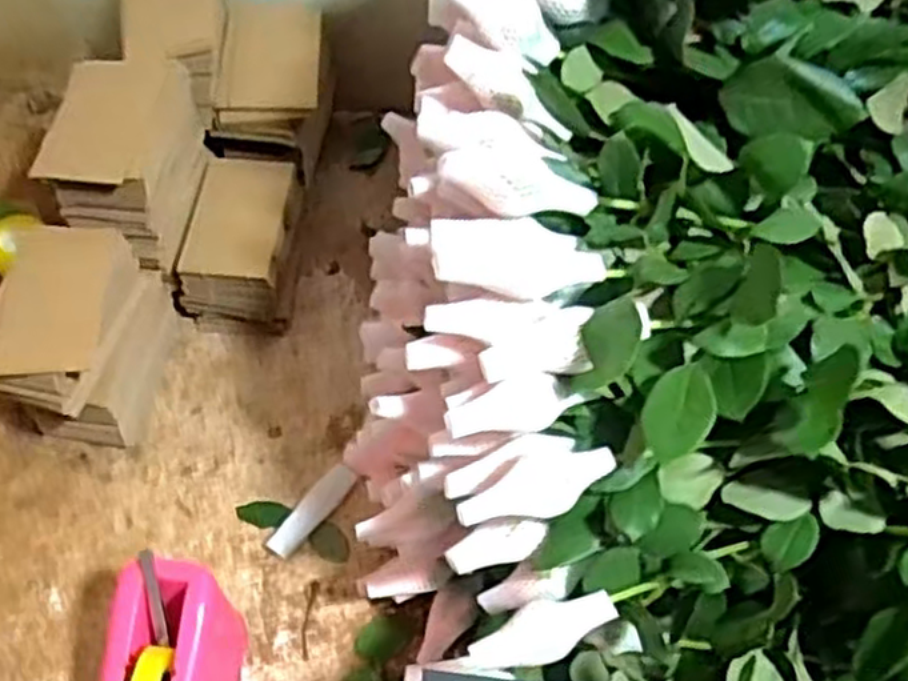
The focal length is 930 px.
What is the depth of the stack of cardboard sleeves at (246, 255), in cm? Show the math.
Opposite edges: (238, 157), (238, 327)
Physical size ≈ 15.5 cm
Size in pixels = 327 - 157 = 170 px
Distance = focal length * physical size / size in pixels = 930 * 15.5 / 170 = 84.8 cm
